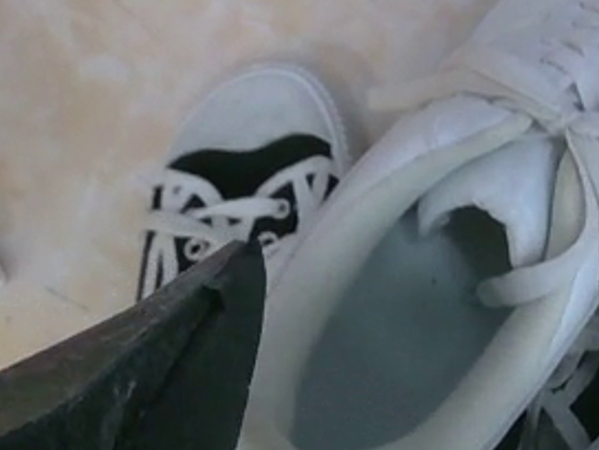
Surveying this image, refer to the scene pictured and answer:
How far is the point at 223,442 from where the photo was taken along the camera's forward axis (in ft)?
0.435

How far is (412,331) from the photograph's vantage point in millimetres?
241

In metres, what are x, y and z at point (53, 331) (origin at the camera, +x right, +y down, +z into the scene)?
(-0.112, 0.049, 0.435)

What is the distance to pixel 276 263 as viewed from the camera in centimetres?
31.8

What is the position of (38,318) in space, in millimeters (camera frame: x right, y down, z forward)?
(-119, 43, 437)

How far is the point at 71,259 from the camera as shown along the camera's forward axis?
43.5 centimetres

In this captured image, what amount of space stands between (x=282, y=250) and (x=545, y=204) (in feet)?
0.443

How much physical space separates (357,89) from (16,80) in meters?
0.168

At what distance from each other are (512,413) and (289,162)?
17.5 cm

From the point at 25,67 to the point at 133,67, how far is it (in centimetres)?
5.4

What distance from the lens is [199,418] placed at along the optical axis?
0.386 feet

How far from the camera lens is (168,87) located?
1.404 feet

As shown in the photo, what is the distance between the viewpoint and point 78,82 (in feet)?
1.438

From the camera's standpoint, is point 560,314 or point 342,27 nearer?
point 560,314

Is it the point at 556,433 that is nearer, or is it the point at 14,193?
the point at 556,433

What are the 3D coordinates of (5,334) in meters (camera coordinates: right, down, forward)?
(-0.135, 0.050, 0.440)

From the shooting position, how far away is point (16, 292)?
1.444 feet

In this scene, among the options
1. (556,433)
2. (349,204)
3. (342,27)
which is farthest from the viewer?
(342,27)

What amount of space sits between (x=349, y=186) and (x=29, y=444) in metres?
0.161

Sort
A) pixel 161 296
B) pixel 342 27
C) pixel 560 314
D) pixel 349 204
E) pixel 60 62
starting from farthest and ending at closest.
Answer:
pixel 60 62 > pixel 342 27 > pixel 349 204 > pixel 560 314 > pixel 161 296

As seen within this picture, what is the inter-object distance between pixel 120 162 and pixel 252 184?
9.7 cm

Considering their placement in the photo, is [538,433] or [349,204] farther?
[538,433]

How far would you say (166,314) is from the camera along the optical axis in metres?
0.112
